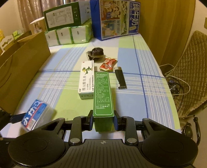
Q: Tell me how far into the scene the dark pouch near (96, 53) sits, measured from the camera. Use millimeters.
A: 319 millimeters.
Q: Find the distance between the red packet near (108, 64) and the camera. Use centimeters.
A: 30.6 centimeters.
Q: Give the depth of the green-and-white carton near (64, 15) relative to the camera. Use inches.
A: 13.4 inches.
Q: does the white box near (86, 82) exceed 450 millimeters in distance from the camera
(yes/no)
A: No.
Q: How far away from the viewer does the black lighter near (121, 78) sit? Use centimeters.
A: 27.2 centimeters.
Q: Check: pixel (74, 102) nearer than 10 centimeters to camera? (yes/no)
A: No.
